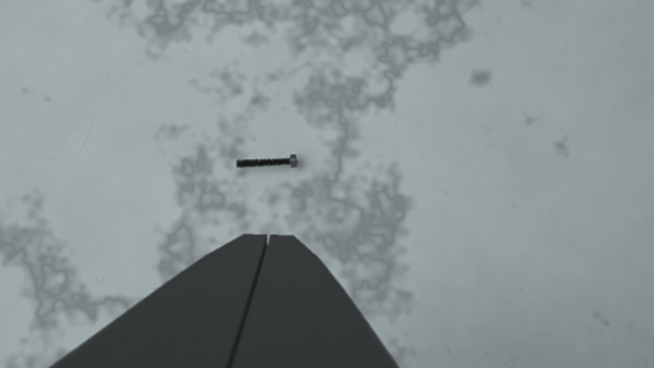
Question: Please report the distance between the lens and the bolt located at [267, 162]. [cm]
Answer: 23.3 cm

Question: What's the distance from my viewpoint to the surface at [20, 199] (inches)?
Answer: 9.2 in

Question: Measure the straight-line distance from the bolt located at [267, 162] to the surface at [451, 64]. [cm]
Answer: 10.0 cm

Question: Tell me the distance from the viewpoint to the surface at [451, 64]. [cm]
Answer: 25.0 cm

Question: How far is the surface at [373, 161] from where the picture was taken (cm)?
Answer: 24.0 cm

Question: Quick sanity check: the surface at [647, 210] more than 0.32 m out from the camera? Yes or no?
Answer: No

